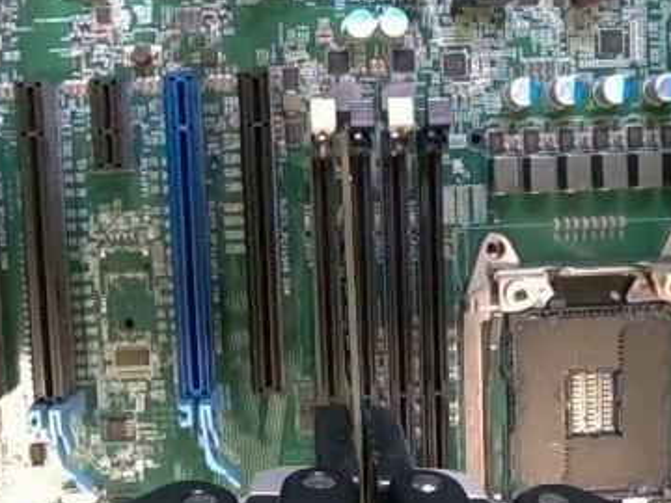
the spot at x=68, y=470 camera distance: 0.199 metres.
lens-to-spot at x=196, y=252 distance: 0.204 metres.
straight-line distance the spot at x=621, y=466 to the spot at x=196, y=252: 0.142 metres.
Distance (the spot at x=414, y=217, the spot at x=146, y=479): 0.112 metres.
